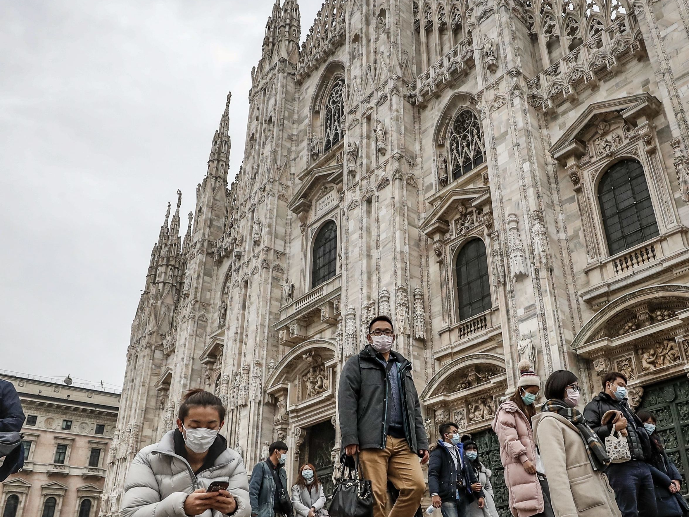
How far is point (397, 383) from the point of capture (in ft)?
17.5

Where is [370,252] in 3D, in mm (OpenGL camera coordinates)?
(789, 187, -18765)

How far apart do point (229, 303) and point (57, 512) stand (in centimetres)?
2597

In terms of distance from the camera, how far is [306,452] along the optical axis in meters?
20.2

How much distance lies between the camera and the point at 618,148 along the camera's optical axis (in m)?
13.9

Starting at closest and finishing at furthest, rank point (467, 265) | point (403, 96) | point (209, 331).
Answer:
point (467, 265) → point (403, 96) → point (209, 331)

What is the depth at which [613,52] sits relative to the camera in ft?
47.3

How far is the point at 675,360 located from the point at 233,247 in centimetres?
2087

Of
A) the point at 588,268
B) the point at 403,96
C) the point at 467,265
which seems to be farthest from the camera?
the point at 403,96

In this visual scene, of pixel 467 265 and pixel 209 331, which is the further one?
pixel 209 331

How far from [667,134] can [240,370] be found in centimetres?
1569

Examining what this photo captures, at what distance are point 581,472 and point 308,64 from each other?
87.2 feet

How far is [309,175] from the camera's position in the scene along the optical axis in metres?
24.9

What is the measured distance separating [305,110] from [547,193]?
15.3 metres

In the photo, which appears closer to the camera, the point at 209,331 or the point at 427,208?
the point at 427,208

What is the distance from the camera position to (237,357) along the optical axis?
23394 mm

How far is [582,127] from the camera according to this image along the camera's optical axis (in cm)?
1455

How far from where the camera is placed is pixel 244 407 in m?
21.7

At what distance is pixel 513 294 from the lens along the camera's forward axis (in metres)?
13.7

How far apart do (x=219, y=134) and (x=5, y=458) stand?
30.7 meters

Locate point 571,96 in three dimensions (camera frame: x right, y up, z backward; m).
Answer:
(5.62, 4.03, -15.33)

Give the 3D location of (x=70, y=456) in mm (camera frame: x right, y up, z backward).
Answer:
(-17722, -12908, -45185)
